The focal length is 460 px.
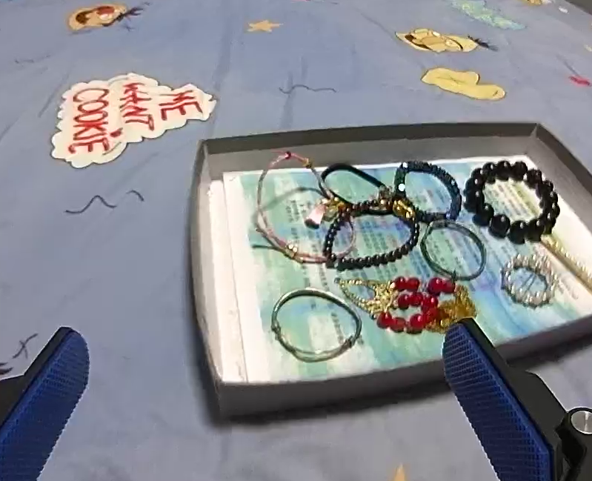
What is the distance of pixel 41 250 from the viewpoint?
265 millimetres

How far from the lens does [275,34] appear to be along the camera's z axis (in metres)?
0.543

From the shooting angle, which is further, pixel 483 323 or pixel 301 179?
pixel 301 179

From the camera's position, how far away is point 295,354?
0.231 m

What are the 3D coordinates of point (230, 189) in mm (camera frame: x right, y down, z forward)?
(-46, -36, 320)

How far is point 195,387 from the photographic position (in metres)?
0.216

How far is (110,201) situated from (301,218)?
135 mm

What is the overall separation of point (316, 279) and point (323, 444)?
0.333ft

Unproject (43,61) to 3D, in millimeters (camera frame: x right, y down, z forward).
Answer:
(-302, -211, 456)

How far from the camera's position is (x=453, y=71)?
0.497 meters

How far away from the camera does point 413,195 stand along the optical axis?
0.329 metres

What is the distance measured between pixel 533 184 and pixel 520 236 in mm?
73

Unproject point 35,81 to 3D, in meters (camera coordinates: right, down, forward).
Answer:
(-0.285, -0.170, 0.419)

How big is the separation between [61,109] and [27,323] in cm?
24.2

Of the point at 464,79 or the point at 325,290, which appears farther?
the point at 464,79

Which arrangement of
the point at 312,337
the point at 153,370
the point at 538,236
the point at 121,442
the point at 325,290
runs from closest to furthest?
the point at 121,442 → the point at 153,370 → the point at 312,337 → the point at 325,290 → the point at 538,236

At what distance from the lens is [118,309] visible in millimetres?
243

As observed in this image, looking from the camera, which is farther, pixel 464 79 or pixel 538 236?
pixel 464 79

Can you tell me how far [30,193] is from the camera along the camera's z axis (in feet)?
0.980

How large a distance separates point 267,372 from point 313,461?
0.052 metres

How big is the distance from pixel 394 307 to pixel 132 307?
0.149m

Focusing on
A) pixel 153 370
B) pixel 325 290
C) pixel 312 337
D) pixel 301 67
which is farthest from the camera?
pixel 301 67

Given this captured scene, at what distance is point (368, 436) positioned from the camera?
0.201 meters
